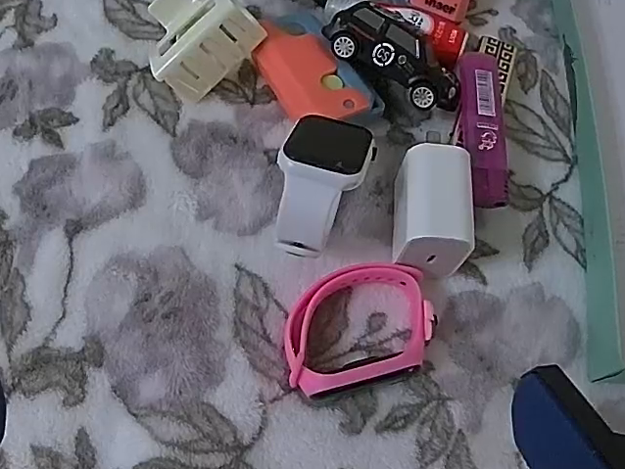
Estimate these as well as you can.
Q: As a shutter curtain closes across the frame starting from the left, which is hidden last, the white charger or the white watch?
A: The white charger.
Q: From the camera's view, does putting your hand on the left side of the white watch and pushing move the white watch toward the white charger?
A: Yes.
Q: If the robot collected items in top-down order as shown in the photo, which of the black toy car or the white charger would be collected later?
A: The white charger.
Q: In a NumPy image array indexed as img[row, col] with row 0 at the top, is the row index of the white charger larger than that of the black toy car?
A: Yes.
